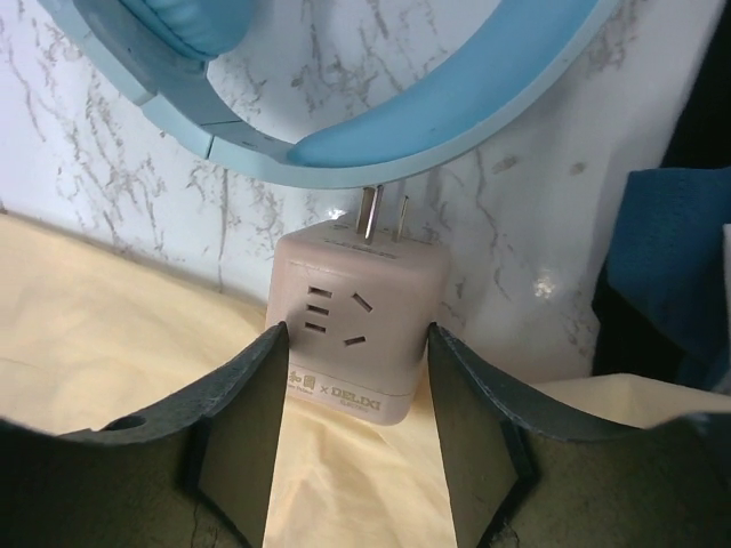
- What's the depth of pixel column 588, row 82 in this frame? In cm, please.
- 16.0 centimeters
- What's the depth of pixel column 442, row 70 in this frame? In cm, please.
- 14.6 centimeters
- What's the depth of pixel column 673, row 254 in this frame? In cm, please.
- 13.8 centimeters
